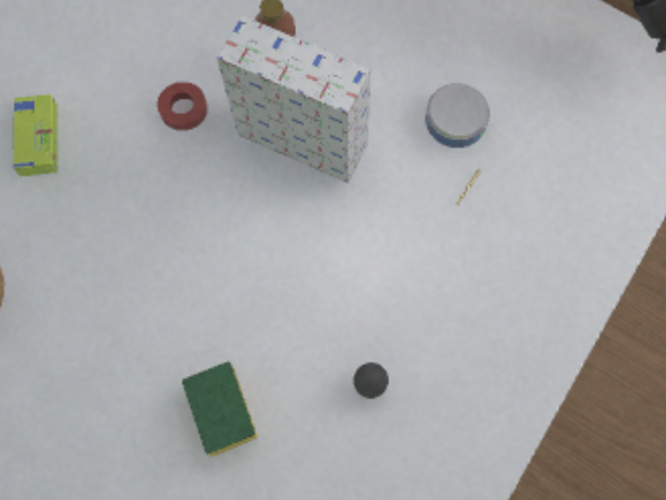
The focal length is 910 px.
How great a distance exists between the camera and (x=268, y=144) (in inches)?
47.69

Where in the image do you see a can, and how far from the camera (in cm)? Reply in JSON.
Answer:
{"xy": [456, 116], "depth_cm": 119.7}

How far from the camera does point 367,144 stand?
4.003 ft

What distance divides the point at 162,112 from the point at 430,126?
357 millimetres

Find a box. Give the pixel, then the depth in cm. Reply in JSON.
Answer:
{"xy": [296, 98], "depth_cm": 103.3}

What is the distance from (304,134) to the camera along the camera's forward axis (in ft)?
3.679

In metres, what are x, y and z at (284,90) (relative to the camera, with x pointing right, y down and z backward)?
(-0.054, -0.181, -1.028)

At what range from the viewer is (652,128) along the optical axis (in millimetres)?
1225

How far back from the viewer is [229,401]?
1.086 meters

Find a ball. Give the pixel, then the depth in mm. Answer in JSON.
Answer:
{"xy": [371, 379], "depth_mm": 1087}

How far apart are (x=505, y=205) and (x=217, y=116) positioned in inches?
16.01

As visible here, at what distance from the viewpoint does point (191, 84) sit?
1236 millimetres

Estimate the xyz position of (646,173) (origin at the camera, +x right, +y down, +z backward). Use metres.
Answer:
(0.428, -0.104, -1.205)

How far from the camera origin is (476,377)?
1.128 meters

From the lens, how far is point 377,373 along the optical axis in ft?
3.579
